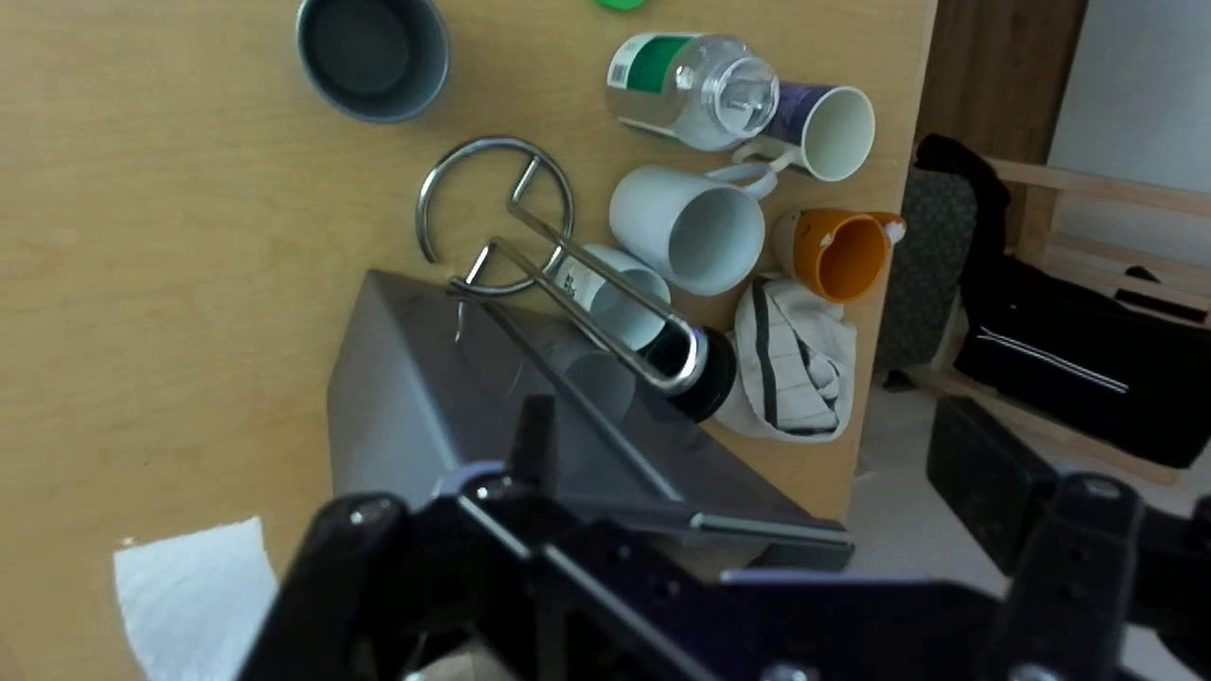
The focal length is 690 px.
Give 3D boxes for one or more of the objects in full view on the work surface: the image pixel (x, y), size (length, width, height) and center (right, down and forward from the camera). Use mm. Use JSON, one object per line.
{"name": "clear plastic bottle", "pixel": [705, 92], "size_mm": [72, 71, 155], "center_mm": [54, -192, 525]}
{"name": "white mug", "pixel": [704, 235], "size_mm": [124, 99, 123], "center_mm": [71, -114, 588]}

